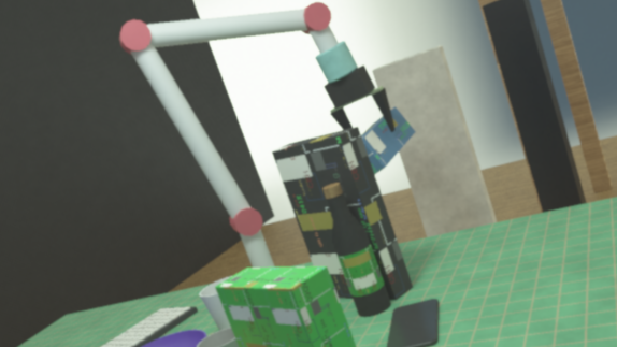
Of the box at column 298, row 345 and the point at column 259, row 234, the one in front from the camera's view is the box at column 298, row 345.
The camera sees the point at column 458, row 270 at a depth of 1.2 meters.
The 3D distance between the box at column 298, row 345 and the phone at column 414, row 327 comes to 0.3 meters.
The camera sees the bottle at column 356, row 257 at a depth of 1.1 meters.
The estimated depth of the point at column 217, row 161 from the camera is 1.4 meters.
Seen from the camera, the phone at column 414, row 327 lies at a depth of 1.0 meters.
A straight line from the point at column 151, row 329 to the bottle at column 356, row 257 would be 0.6 meters long.
